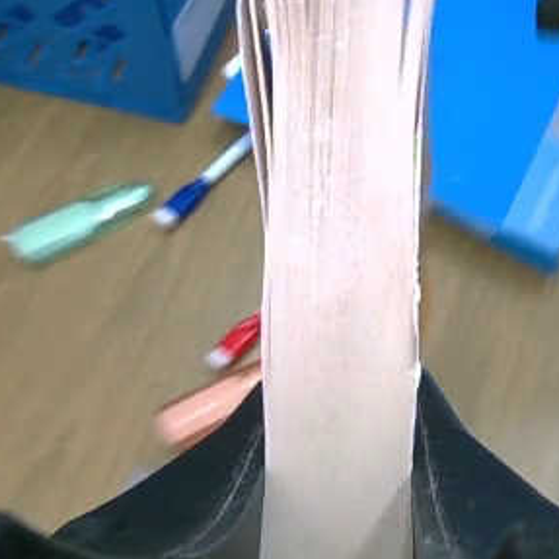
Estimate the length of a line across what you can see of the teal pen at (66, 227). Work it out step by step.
True size ≈ 8.9 cm
Edge pixels: (14, 254), (151, 185)
Size in pixels = √((151 - 14)² + (254 - 185)²) = 153 px
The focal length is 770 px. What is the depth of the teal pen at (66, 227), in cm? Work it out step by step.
Depth = focal length × true size / size in pixels = 770 × 8.9 / 153 = 44.8 cm
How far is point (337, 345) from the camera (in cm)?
10.1
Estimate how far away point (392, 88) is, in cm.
11.0
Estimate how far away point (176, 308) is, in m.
0.451
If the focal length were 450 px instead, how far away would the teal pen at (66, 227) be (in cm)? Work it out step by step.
Depth = focal length × true size / size in pixels = 450 × 8.9 / 153 = 26.2 cm
